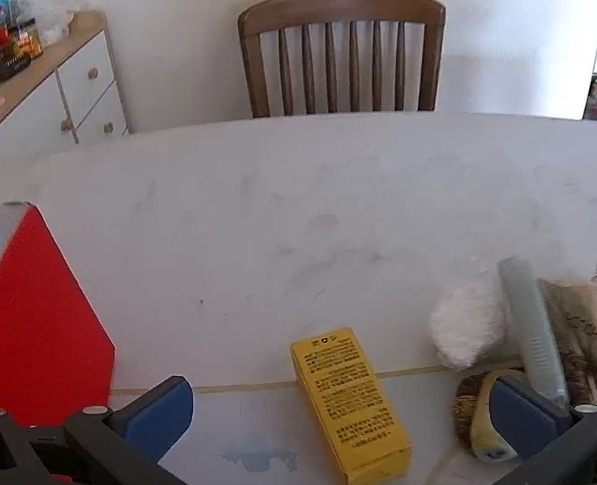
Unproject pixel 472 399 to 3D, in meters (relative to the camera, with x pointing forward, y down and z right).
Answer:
(0.198, 0.073, 0.081)

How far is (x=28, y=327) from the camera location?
16.5 cm

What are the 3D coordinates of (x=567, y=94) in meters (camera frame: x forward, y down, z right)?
(1.131, -0.444, 0.764)

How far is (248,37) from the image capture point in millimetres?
906

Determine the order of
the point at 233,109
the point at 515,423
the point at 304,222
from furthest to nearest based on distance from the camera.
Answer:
the point at 233,109
the point at 304,222
the point at 515,423

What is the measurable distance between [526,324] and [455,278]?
0.308 ft

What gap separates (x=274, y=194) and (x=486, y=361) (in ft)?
0.690

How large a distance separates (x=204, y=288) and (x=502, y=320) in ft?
0.589

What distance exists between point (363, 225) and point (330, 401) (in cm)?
16.0

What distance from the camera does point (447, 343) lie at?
215mm

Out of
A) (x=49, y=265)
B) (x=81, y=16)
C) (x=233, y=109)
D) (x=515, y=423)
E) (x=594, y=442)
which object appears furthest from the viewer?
(x=233, y=109)

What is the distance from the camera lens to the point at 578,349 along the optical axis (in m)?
0.197

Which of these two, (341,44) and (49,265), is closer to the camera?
(49,265)

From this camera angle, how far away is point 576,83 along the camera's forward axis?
1109 millimetres

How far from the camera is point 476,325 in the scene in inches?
8.50

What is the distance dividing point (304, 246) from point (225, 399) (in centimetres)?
12.2

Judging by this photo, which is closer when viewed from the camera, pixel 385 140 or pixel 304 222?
pixel 304 222

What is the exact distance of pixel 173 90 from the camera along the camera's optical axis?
3.560 feet

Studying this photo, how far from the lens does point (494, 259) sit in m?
0.289

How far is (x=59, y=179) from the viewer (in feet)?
1.382

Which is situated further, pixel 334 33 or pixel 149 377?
pixel 334 33

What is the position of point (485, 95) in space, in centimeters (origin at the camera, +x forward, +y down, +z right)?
(113.4, -40.4, 49.4)

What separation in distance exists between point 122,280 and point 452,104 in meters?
1.073
